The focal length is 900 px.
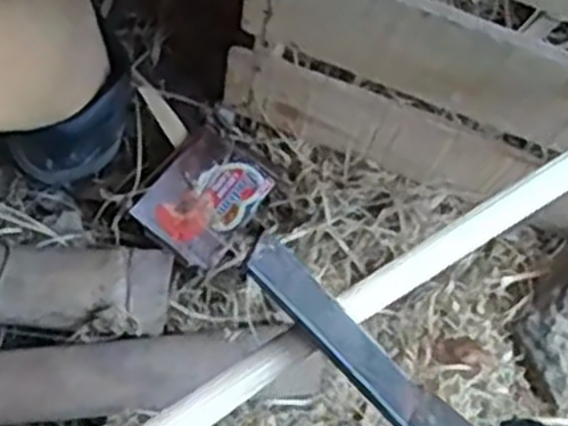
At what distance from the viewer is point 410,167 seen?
0.623 metres

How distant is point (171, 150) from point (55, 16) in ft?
0.411

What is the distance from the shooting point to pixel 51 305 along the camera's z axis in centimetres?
55.7

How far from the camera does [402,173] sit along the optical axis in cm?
63.2

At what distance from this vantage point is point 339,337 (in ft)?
1.171

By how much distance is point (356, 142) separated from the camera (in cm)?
62.2

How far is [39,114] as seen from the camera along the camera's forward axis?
1.847ft

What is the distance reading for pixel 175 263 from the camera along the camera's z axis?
0.596 meters

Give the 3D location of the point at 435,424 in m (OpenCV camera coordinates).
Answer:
(0.059, 0.083, 0.365)

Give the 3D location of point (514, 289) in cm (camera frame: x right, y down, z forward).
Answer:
(14.9, 5.0, 60.5)

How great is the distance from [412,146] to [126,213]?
0.634ft

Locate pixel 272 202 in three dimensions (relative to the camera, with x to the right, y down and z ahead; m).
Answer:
(-0.008, -0.007, 0.616)

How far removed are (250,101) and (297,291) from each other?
0.292 meters

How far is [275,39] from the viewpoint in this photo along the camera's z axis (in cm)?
53.5

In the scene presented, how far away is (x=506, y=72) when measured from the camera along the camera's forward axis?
0.474m

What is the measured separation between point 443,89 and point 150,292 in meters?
0.216
